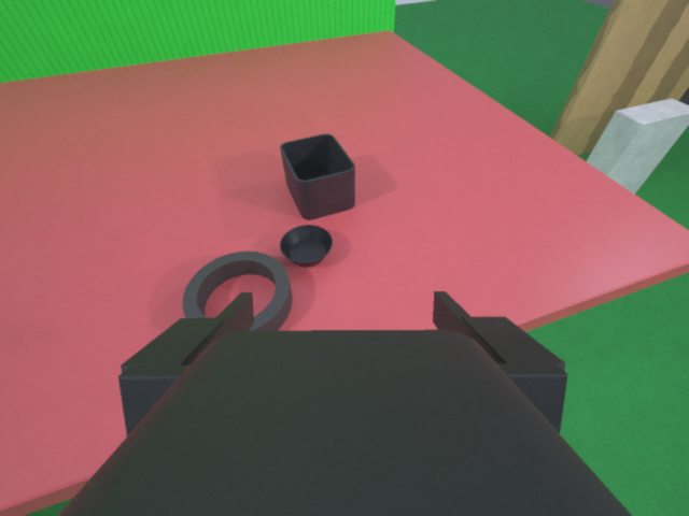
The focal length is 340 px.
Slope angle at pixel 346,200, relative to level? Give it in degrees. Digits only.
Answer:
90
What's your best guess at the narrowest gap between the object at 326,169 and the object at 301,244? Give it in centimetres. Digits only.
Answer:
3.0
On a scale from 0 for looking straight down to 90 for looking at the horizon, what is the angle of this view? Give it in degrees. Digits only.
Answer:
41
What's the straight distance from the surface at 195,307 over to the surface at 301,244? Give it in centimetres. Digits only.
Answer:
13.5
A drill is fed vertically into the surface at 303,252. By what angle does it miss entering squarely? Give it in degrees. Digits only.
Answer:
0
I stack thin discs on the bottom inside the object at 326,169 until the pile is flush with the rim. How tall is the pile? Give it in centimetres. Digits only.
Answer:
5.6
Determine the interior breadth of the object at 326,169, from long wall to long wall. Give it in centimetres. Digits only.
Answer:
6.9
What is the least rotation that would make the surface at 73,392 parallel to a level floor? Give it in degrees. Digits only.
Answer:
0
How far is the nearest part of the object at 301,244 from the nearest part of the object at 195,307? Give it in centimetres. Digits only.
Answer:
1.0
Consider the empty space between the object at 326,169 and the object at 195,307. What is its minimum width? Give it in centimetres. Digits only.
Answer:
8.7
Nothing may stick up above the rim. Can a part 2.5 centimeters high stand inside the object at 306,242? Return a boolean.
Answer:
false
